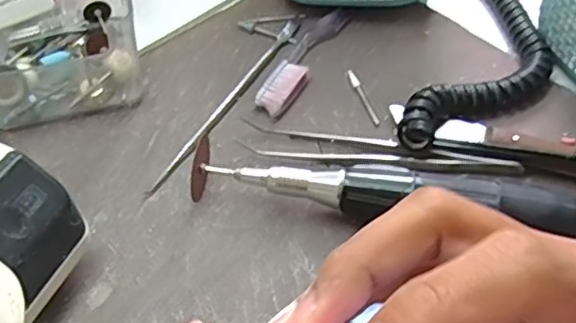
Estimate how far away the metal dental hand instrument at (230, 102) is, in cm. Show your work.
Edge pixels: (302, 15), (150, 196)
Actual size ≈ 13.6 cm
Size in pixels = √((302 − 150)² + (196 − 15)²) = 236 px
Focal length ≈ 630 px
Depth = focal length × actual size / size in pixels = 630 × 13.6 / 236 = 36.3 cm
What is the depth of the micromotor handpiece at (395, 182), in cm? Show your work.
Edge pixels: (191, 168), (575, 212)
Actual size ≈ 18.8 cm
Size in pixels = √((575 − 191)² + (212 − 168)²) = 387 px
Depth = focal length × actual size / size in pixels = 630 × 18.8 / 387 = 30.6 cm
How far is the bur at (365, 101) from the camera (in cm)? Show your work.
Edge pixels: (348, 69), (377, 126)
Actual size ≈ 3.6 cm
Size in pixels = √((377 − 348)² + (126 − 69)²) = 64 px
Depth = focal length × actual size / size in pixels = 630 × 3.6 / 64 = 35.4 cm
